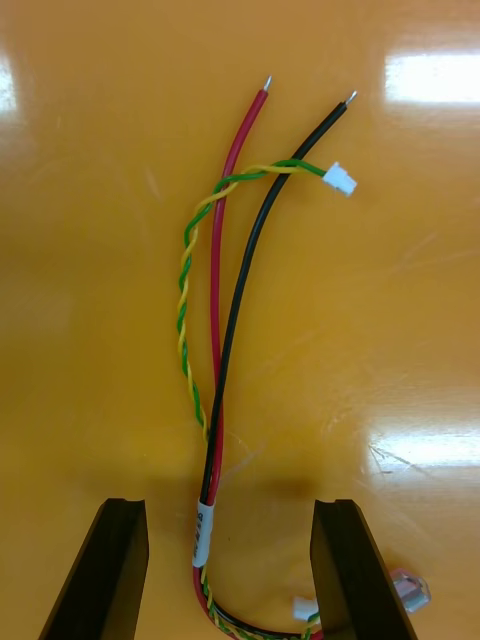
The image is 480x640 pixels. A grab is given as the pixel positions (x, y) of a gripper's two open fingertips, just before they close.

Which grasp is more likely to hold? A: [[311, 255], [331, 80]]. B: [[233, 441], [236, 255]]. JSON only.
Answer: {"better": "A", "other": "misses"}

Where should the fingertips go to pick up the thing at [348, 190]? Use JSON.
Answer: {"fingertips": [[301, 260], [317, 73]]}

